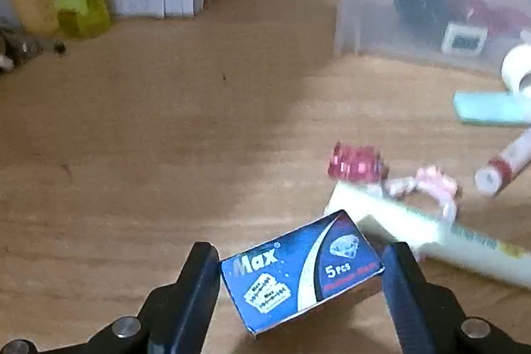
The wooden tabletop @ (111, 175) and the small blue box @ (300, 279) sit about 12.6 cm from each other.
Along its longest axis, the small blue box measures 4.6 cm.
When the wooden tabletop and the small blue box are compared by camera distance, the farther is the wooden tabletop.
